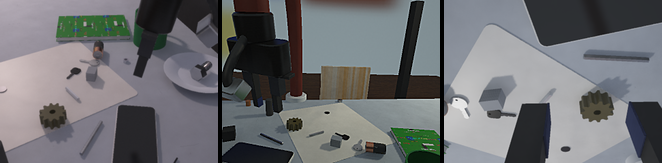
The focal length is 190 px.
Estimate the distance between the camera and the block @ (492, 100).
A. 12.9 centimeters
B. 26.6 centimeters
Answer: B
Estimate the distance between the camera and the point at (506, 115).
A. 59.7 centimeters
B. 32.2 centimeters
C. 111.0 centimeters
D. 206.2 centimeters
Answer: B
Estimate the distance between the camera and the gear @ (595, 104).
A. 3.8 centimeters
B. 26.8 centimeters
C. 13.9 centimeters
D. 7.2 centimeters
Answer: B
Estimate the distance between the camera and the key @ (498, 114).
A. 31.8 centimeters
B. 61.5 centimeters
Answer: A
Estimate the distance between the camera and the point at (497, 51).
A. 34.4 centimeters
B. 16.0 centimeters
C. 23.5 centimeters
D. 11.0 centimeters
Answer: C
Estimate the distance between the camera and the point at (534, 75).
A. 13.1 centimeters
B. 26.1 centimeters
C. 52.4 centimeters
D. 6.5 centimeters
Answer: B
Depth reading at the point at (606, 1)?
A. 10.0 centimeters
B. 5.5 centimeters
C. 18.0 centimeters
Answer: C
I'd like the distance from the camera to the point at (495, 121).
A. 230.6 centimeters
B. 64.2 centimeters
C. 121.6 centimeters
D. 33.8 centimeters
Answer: D
